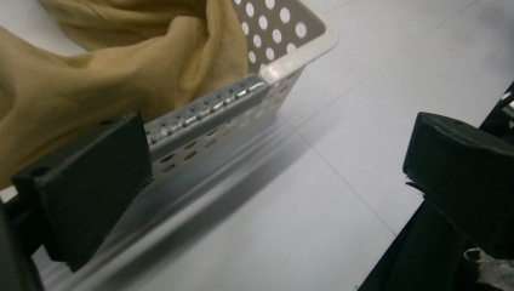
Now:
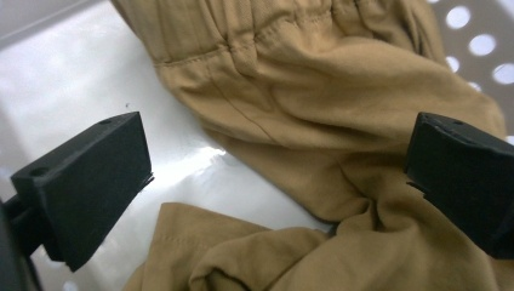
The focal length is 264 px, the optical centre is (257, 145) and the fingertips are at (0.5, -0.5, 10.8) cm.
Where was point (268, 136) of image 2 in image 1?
[97, 14]
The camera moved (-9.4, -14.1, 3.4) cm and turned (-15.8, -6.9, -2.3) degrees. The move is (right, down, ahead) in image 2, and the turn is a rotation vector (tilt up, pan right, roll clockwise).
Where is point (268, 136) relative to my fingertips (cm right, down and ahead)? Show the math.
Match in image 1: (97, 14)
Lens distortion: small
Corrected for the turn = (97, 14) rotated by (15.8, 6.9, 2.3) degrees = (118, -87)
Shift in y = -87 - 136 = -223 px
Pixels from centre = -87 - 145 = -232 px
Depth = (focal length · move down - pixels from centre · move ahead) / shift = (264 · (-14.1) - (-232) · 3.4) / (-223) = (-3722.4 - (-788.8)) / (-223) = -2933.6 / (-223) = 13.2 cm
Right of the camera = (x - centre x) · depth / focal length = (268 - 257) · 13.2 / 264 = 0.5 cm
Down from the camera = (y - centre y) · depth / focal length = (136 - 145) · 13.2 / 264 = -0.5 cm
From the fingertips = (right, down, depth) - fingertips = (0.5, -0.5, 13.2) - (0.5, -0.5, 10.8) = (0.0, 0.0, 2.4) cm
Is that point where the fingertips would close? no
